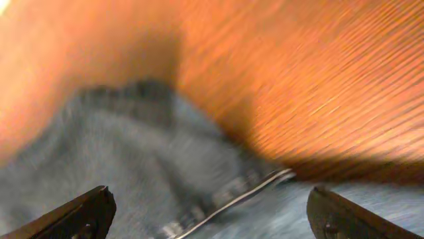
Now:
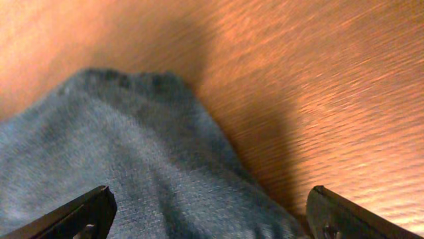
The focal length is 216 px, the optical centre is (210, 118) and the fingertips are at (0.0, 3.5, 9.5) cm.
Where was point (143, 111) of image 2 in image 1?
[134, 111]
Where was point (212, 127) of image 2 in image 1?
[195, 112]
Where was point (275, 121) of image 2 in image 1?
[244, 94]
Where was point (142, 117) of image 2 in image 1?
[136, 117]
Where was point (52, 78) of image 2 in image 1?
[54, 102]
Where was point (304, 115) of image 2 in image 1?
[264, 83]
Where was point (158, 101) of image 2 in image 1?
[146, 102]
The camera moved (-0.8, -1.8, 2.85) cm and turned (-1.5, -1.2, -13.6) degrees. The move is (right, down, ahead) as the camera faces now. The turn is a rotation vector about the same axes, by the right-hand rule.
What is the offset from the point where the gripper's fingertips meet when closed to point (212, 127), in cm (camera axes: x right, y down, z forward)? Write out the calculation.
Match in image 1: (195, 112)
Lens distortion: small
Corrected for the turn = (195, 112) rotated by (1.5, 1.2, 13.6) degrees = (202, 104)
Disparity in y = 104 - 127 = -23 px
Pixels from centre = 104 - 118 = -14 px
Depth = (focal length * move down - pixels from centre * move ahead) / disparity = (216 * (-1.8) - (-14) * 2.85) / (-23) = (-388.8 - (-39.9)) / (-23) = -348.9 / (-23) = 15.2 cm
Right of the camera = (x - centre x) * depth / focal length = (212 - 210) * 15.2 / 216 = 0.1 cm
Down from the camera = (y - centre y) * depth / focal length = (127 - 118) * 15.2 / 216 = 0.6 cm
Offset = (right, down, depth) - fingertips = (0.1, 0.6, 15.2) - (0.0, 3.5, 9.5) = (0.1, -2.9, 5.7) cm
Is that point where the fingertips would close? no
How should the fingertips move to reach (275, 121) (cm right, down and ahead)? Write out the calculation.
Match in image 1: (244, 94)
Lens distortion: small
Corrected for the turn = (244, 94) rotated by (1.5, 1.2, 13.6) degrees = (254, 97)
Disparity in y = 97 - 121 = -24 px
Pixels from centre = 97 - 118 = -21 px
Depth = (focal length * move down - pixels from centre * move ahead) / disparity = (216 * (-1.8) - (-21) * 2.85) / (-24) = (-388.8 - (-59.85)) / (-24) = -328.95 / (-24) = 13.7 cm
Right of the camera = (x - centre x) * depth / focal length = (275 - 210) * 13.7 / 216 = 4.1 cm
Down from the camera = (y - centre y) * depth / focal length = (121 - 118) * 13.7 / 216 = 0.2 cm
Offset = (right, down, depth) - fingertips = (4.1, 0.2, 13.7) - (0.0, 3.5, 9.5) = (4.1, -3.3, 4.2) cm
Is that point where the fingertips would close? no
